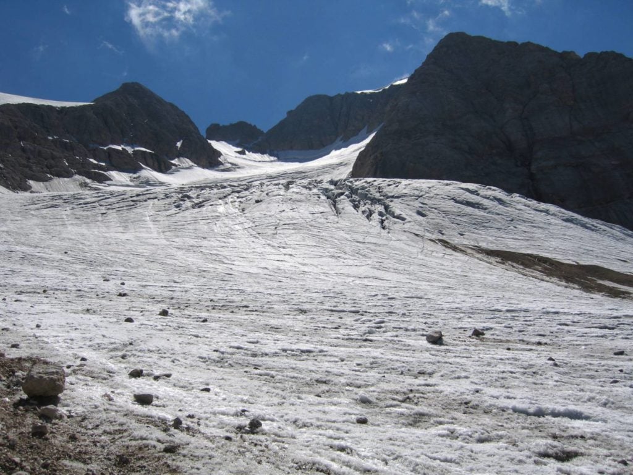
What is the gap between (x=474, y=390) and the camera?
6.97 meters

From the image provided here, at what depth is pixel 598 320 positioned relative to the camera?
1217cm

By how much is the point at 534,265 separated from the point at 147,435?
2701 centimetres

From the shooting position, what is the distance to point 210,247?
27.8 metres

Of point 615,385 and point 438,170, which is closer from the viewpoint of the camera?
point 615,385

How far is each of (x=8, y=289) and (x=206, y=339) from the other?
7.66 m

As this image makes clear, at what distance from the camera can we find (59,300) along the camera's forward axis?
39.1 ft

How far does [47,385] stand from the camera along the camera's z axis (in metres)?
5.29

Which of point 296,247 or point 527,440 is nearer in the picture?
point 527,440

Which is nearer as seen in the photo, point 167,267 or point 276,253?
point 167,267

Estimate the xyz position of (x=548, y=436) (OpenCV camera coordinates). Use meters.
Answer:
(2.79, 2.40, 5.52)

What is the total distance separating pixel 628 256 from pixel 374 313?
27.1m

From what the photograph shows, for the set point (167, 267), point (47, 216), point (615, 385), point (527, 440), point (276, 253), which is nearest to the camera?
point (527, 440)

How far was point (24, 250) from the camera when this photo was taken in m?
22.4

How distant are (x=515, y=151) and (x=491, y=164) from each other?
6.20 m

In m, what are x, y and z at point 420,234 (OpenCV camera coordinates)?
(7.47, -0.25, 33.09)

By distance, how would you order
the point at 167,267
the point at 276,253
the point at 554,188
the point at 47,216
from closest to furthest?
1. the point at 167,267
2. the point at 276,253
3. the point at 47,216
4. the point at 554,188

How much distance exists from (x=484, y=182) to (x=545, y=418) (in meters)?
65.6

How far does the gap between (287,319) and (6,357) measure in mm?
6452

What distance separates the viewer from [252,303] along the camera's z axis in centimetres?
1354

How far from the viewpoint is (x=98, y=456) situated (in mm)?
4441

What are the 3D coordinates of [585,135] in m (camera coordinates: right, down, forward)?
(43.09, -16.41, 73.56)

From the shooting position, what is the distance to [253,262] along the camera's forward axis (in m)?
23.9
